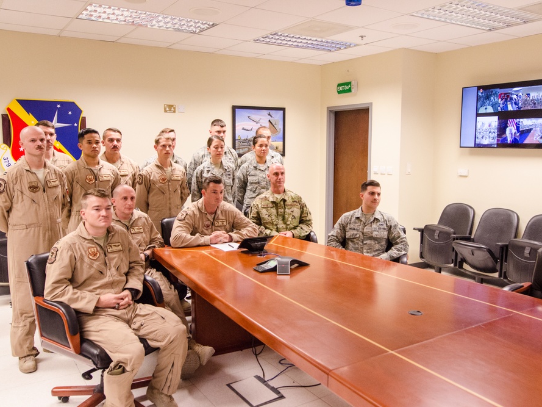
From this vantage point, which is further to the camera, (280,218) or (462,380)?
(280,218)

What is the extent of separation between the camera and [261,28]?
5.21 metres

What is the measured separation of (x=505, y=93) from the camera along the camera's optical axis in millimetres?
5614

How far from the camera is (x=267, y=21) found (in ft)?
16.1

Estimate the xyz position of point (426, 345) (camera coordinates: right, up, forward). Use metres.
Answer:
(0.65, -0.59, 2.02)

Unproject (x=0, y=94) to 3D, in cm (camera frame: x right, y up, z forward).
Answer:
(-298, 119, 542)

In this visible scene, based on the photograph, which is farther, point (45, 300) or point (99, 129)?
point (99, 129)

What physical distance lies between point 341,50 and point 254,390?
15.0 ft

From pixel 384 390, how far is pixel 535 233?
4.43 metres

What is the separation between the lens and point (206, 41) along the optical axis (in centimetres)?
593

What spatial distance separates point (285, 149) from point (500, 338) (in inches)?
221

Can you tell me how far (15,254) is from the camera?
3732 millimetres

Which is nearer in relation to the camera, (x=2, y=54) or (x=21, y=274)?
(x=21, y=274)

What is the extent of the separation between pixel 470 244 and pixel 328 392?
9.82 ft

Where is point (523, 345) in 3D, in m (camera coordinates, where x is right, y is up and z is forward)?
(1.05, -0.59, 2.00)

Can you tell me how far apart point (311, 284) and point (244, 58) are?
4782 mm

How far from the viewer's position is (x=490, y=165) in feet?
19.6

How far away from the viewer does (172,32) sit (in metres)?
5.47

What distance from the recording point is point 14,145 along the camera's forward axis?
552 centimetres

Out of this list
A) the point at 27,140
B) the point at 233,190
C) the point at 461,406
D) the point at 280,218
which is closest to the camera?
the point at 461,406

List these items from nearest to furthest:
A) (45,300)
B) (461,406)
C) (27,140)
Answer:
(461,406) < (45,300) < (27,140)

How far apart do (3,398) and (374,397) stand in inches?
107

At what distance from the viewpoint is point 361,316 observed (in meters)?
2.37
